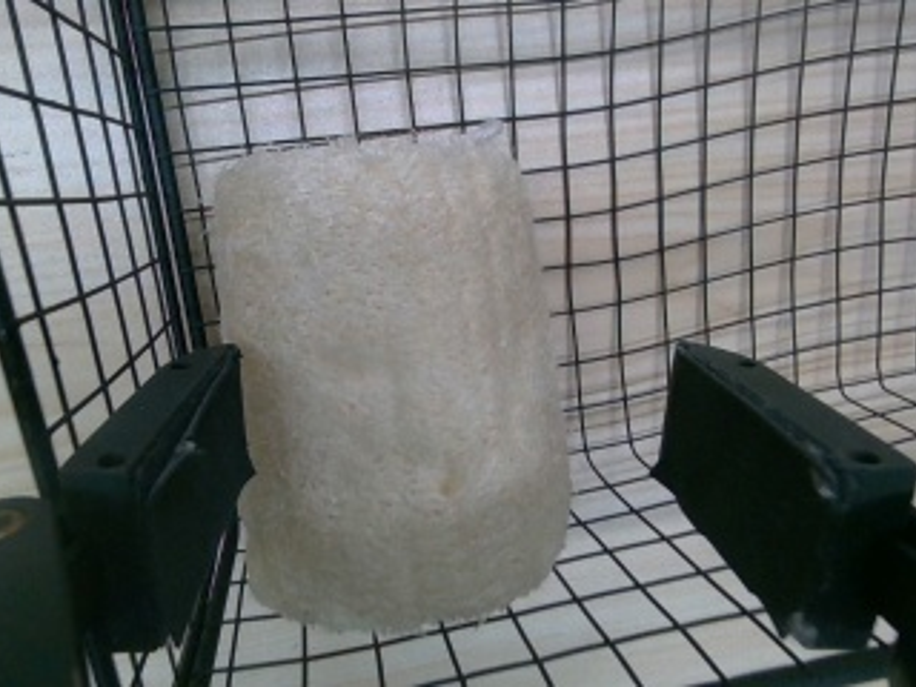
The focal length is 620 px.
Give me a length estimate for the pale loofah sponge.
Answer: Measured along its longest side, the pale loofah sponge is about 7.5 centimetres.
